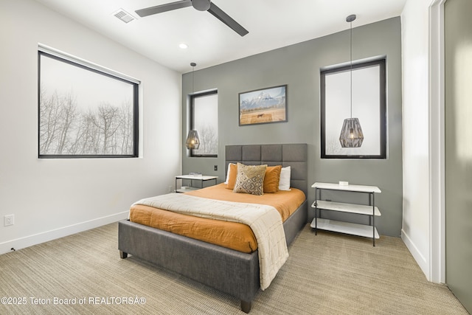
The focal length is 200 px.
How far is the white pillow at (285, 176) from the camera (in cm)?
323.0
